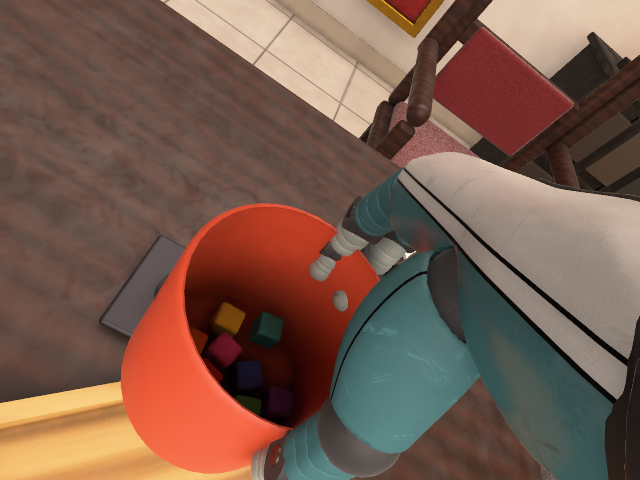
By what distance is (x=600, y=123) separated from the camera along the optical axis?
148.9 centimetres

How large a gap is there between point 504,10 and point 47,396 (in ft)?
9.346

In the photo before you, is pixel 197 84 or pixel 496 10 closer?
pixel 197 84

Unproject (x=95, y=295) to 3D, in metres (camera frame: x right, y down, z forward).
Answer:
(-0.235, 0.058, 0.451)

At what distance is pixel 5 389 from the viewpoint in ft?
1.218

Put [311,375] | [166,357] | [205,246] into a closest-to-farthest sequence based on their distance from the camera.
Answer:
[166,357] → [205,246] → [311,375]

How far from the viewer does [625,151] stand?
2252 millimetres

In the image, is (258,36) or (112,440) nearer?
(112,440)

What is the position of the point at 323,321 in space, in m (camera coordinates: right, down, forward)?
(0.002, 0.042, 0.221)

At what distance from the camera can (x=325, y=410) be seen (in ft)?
0.363

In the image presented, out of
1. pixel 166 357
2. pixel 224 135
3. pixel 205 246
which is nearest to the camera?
pixel 166 357

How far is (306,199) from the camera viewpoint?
0.699 meters

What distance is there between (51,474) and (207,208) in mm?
337

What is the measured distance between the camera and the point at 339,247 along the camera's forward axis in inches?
7.56

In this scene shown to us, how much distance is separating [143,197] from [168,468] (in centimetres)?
31.2

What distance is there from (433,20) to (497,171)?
9.408 feet

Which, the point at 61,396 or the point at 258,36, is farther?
the point at 258,36

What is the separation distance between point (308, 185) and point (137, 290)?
13.49 inches

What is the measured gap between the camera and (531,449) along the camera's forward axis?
67 mm

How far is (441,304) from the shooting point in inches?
3.40

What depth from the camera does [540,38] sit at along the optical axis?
8.249ft

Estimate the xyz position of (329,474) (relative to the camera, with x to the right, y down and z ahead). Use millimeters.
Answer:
(2, 62, 113)

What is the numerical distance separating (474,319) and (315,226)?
12.3cm
